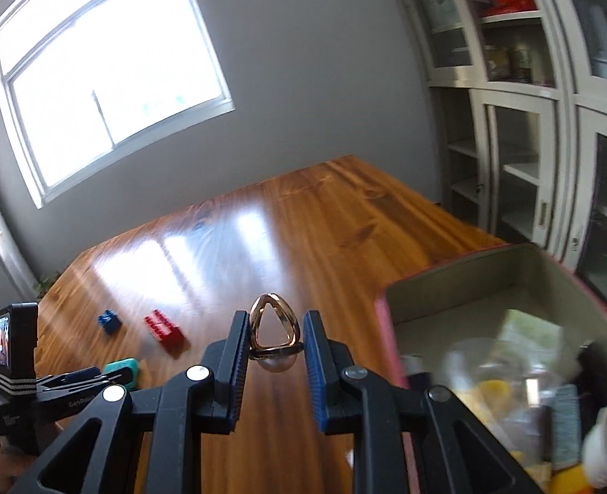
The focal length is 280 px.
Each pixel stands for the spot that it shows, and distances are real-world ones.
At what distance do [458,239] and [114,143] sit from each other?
61.55 inches

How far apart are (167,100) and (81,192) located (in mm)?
704

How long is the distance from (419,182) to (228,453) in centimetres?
155.8

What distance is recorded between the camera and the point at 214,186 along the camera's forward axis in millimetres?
1296

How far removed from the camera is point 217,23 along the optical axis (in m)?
0.930

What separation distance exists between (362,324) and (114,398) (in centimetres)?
24.2

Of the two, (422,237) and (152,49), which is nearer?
(422,237)

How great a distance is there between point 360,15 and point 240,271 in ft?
4.415

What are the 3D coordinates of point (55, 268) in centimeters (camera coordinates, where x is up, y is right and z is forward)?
(-14.3, -163.0, 132.2)

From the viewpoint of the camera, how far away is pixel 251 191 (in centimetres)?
73.8

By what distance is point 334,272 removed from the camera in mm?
352

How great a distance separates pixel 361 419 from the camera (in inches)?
2.51

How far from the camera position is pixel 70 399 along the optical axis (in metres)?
0.141

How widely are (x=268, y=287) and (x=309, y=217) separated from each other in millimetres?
191

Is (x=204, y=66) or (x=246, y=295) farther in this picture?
(x=204, y=66)

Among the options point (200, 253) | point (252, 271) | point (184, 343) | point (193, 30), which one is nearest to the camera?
point (184, 343)

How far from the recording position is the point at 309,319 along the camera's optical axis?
112 mm

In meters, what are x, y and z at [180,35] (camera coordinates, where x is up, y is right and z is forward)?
(1.037, -0.565, 0.977)

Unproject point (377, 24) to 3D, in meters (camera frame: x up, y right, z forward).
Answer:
(1.082, 0.398, 1.021)

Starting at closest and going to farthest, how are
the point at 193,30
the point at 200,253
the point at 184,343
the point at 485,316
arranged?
the point at 485,316
the point at 184,343
the point at 200,253
the point at 193,30

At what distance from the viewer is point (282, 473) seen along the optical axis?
15.7cm

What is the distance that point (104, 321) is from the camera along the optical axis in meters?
0.341

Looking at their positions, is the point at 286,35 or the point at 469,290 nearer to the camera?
the point at 469,290
